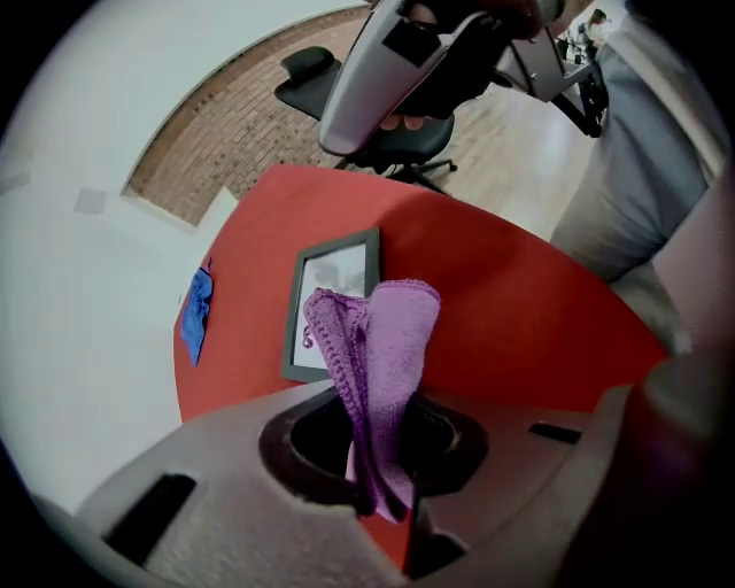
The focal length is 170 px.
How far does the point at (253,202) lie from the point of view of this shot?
0.428 m

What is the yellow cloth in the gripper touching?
The cloth in the gripper is purple, not yellow.

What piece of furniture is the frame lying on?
Table

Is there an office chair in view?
Yes, there is a black office chair near the brick wall.

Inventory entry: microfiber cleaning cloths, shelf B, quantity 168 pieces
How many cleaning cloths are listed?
168 pieces

